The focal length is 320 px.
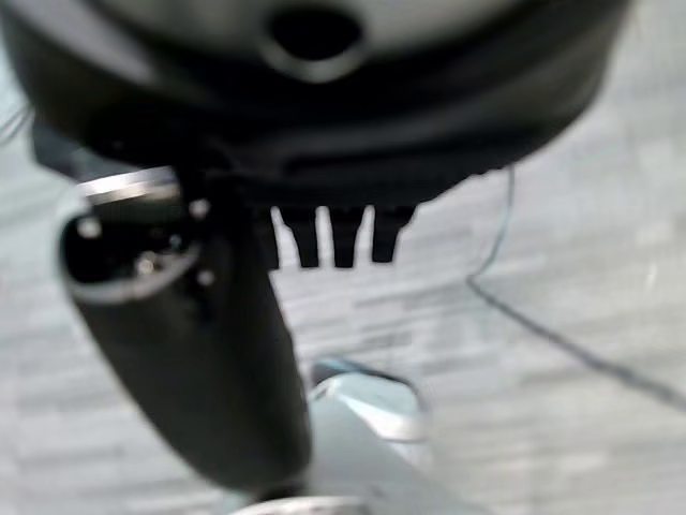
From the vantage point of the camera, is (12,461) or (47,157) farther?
(12,461)

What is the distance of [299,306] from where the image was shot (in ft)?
1.95

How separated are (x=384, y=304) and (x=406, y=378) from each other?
12.6 centimetres

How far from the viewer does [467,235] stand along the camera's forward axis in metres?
0.56

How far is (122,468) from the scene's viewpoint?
2.070 feet

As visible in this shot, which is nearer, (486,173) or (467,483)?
(486,173)

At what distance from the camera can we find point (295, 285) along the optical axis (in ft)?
1.99

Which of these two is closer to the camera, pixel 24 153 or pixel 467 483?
pixel 467 483

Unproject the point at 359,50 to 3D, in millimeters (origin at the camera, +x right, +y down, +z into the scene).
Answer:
(2, -27, 41)

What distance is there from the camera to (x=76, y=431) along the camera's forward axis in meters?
0.68

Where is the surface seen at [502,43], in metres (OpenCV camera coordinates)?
(0.019, -0.027, 0.039)

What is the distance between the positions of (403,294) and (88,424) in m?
0.70

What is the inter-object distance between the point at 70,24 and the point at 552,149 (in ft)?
2.23

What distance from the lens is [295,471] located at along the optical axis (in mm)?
81

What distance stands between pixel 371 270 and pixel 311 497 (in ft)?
1.67

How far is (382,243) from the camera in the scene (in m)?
0.14

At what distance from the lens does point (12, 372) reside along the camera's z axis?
2.480ft

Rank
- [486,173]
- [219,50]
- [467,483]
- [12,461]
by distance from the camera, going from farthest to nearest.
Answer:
[12,461], [467,483], [486,173], [219,50]

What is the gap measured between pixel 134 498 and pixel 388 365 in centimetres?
55.1

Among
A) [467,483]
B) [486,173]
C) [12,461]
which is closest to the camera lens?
[486,173]

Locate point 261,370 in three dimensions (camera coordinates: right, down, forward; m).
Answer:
(-0.016, 0.020, 0.064)

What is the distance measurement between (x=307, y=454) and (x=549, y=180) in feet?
2.04

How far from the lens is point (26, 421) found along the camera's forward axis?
2.353ft
